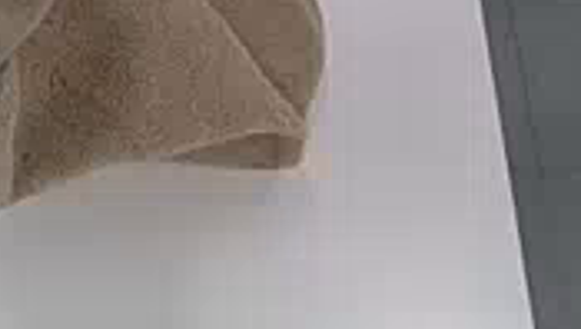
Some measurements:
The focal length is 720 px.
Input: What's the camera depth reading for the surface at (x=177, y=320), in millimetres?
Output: 366mm.
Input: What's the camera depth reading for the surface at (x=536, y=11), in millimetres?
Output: 1621mm.
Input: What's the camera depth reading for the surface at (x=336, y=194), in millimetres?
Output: 414mm.
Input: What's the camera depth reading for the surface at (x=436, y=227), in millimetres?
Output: 437mm.
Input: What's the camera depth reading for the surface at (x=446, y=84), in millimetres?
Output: 458mm.
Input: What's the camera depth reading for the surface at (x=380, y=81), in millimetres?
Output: 438mm.
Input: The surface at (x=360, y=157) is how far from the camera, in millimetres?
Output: 424mm.
